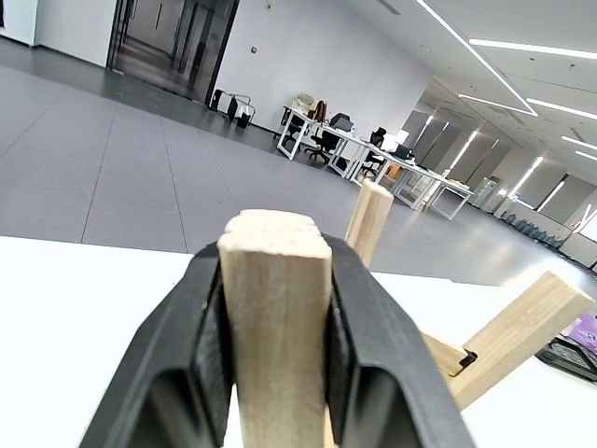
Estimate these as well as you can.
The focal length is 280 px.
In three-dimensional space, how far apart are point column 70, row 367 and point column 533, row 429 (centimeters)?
About 61.4cm apart.
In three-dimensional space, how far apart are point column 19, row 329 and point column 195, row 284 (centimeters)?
About 29.5cm apart.
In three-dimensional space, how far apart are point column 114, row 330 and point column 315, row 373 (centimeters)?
About 29.0cm apart.
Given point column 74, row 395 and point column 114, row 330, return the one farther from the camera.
I think point column 114, row 330.
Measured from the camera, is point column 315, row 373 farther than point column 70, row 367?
No.
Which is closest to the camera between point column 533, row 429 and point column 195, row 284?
Looks like point column 195, row 284.
